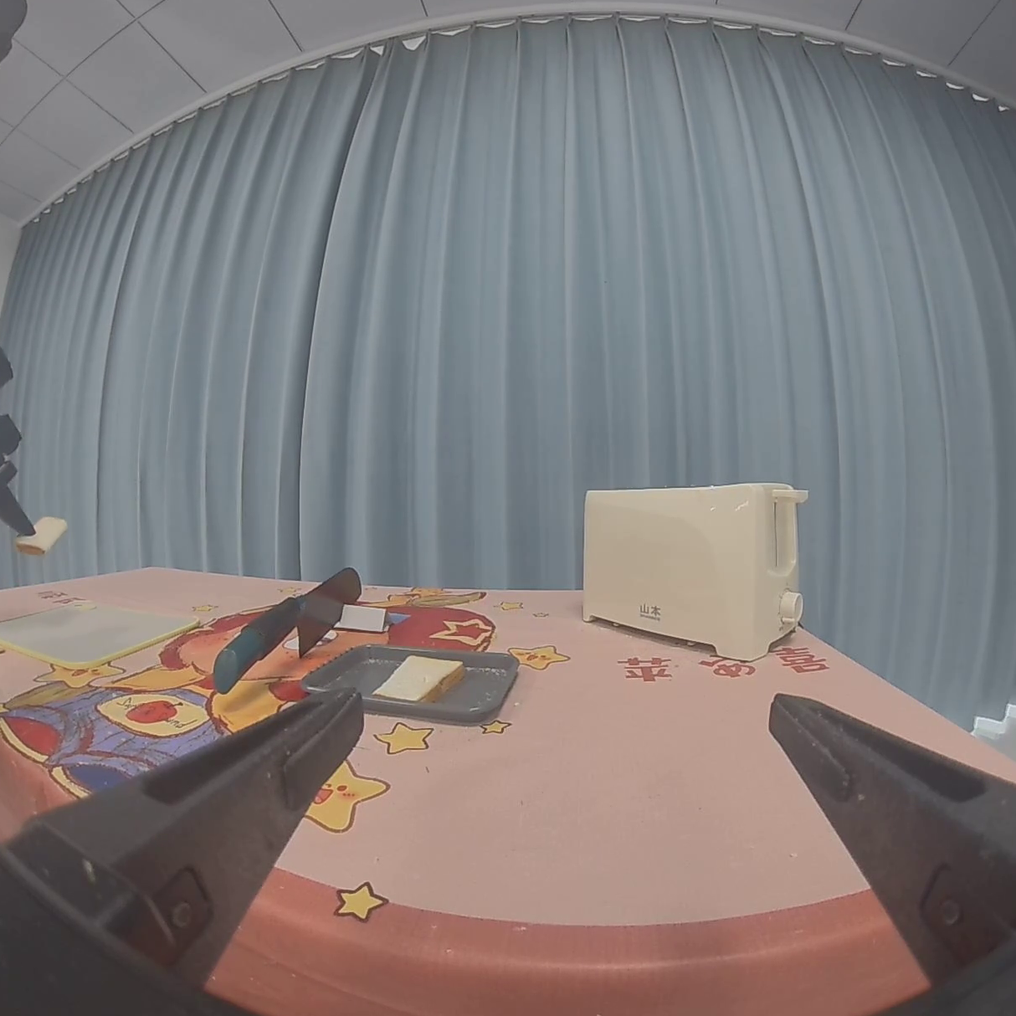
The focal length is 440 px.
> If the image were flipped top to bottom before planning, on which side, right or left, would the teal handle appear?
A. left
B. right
A
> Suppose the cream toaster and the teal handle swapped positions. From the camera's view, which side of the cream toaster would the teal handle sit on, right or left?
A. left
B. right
B
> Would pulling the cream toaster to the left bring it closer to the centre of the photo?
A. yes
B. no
A
